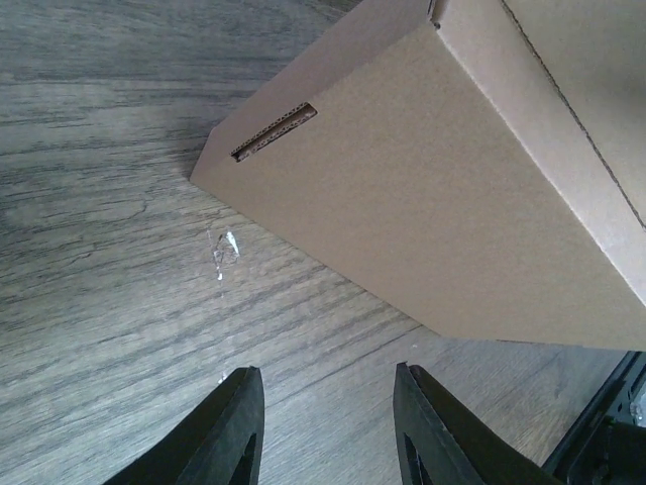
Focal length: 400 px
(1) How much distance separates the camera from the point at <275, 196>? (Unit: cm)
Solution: 17
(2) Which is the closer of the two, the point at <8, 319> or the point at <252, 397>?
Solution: point at <252, 397>
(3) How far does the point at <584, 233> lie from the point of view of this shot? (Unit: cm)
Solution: 12
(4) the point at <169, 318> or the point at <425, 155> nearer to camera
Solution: point at <425, 155>
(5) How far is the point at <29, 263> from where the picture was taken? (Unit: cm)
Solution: 14
